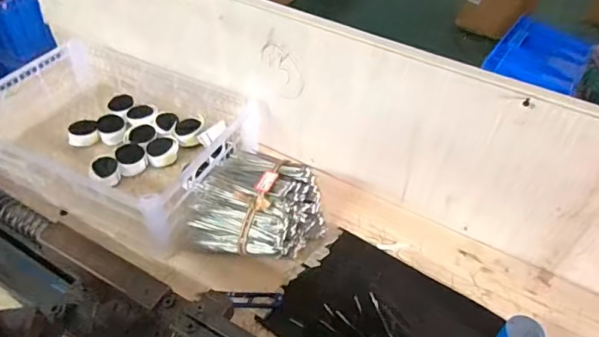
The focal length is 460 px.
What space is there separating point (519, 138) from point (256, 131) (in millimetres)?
422

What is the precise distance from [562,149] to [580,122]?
0.041 meters

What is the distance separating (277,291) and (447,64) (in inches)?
14.26

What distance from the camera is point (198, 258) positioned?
0.669 meters

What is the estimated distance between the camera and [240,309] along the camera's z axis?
1.964 ft

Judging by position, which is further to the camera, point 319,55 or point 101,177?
point 101,177

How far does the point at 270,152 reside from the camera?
0.833m

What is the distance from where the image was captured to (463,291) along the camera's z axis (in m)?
0.637

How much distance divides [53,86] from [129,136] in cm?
17.9

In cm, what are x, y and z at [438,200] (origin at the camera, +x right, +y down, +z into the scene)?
(21.1, 4.9, 69.1)

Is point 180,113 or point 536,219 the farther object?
point 180,113

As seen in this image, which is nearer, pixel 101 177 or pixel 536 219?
pixel 536 219

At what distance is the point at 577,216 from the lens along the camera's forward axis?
59.1 cm

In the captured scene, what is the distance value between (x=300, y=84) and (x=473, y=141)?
26.4 cm

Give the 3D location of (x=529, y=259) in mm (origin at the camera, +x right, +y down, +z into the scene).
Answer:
(341, 135, 672)

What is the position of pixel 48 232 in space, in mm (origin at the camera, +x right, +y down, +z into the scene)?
(-264, 67, 480)

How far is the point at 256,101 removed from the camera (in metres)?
0.756

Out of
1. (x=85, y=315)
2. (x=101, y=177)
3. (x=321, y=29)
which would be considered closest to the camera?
(x=85, y=315)

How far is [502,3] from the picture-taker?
237.5cm

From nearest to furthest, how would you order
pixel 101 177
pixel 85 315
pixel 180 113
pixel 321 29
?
pixel 85 315 < pixel 321 29 < pixel 101 177 < pixel 180 113

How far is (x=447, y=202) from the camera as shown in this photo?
26.94 inches

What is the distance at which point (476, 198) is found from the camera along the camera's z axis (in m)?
0.655

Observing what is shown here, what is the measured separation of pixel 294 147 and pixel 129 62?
33.3cm
